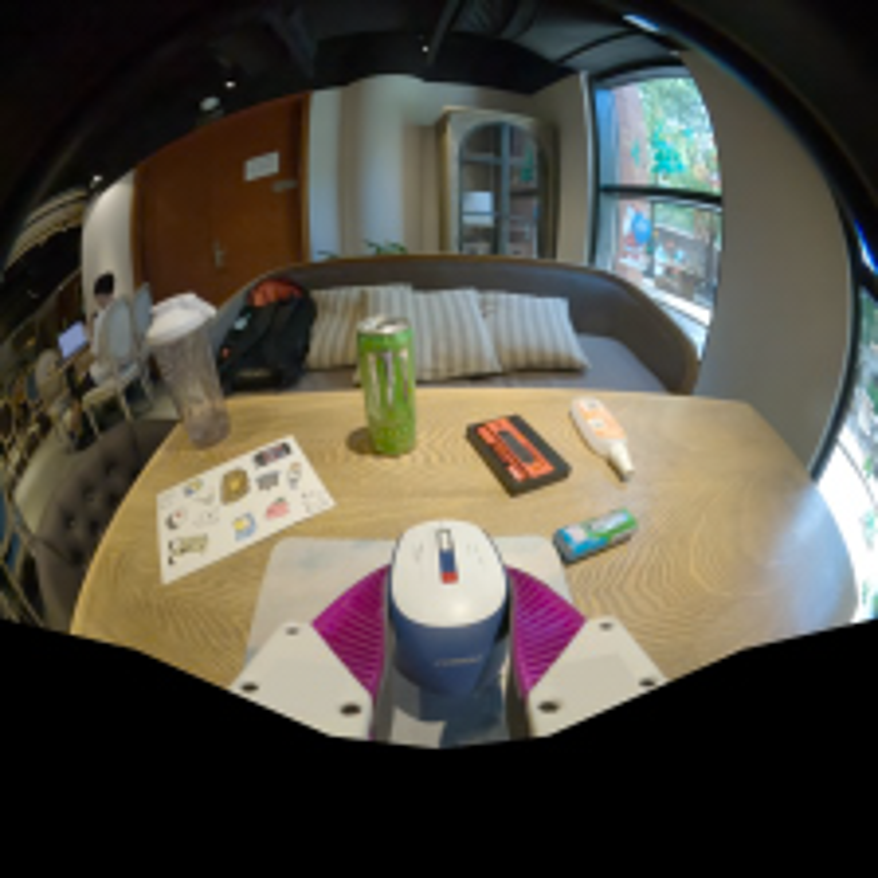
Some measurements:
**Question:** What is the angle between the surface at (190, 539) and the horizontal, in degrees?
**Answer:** 0°

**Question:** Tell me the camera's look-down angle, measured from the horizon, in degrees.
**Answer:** 37°

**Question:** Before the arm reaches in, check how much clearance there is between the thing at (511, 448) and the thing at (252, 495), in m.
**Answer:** 0.175 meters

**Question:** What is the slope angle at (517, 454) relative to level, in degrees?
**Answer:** 2°

